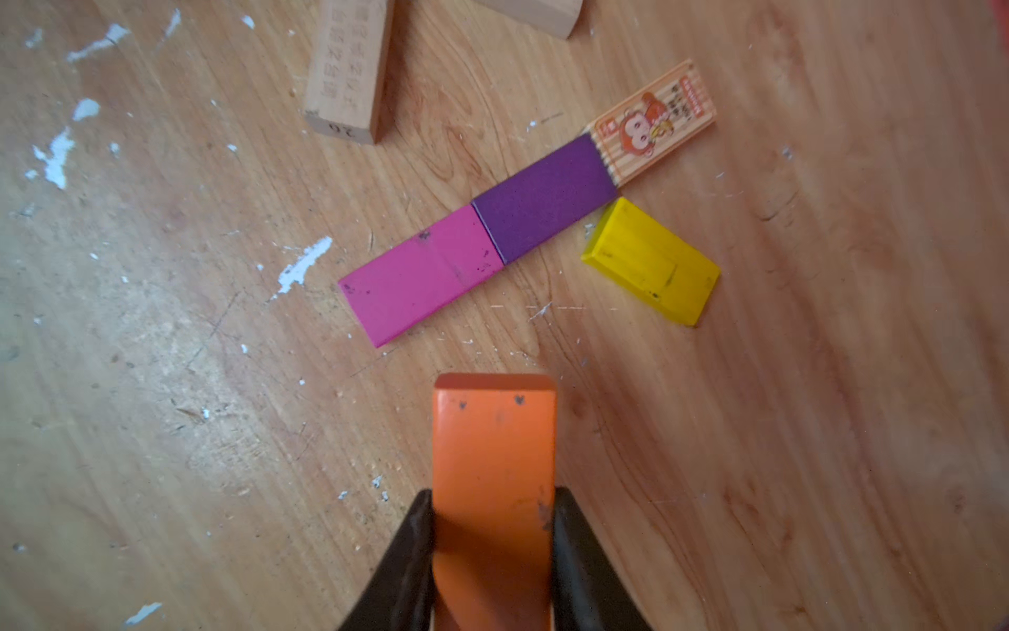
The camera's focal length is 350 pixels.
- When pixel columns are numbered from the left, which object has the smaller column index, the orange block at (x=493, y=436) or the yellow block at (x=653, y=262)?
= the orange block
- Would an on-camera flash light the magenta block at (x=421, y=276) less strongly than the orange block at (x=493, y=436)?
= yes
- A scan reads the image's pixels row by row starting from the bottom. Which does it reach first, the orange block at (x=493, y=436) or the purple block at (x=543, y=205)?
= the orange block
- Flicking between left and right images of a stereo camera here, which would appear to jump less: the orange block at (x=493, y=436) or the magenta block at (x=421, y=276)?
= the magenta block
